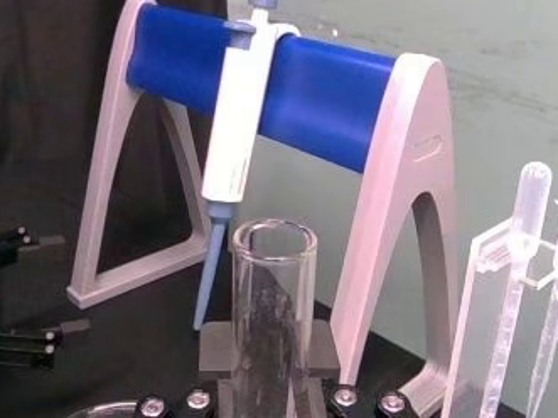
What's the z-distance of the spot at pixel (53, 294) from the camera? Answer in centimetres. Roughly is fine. 62 cm
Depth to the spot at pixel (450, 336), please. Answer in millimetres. 502 mm
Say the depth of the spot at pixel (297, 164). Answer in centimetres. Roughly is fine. 102 cm
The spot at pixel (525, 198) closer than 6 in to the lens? no
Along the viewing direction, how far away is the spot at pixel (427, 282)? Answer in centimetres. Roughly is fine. 48 cm
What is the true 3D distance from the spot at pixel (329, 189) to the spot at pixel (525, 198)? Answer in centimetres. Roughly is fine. 64 cm
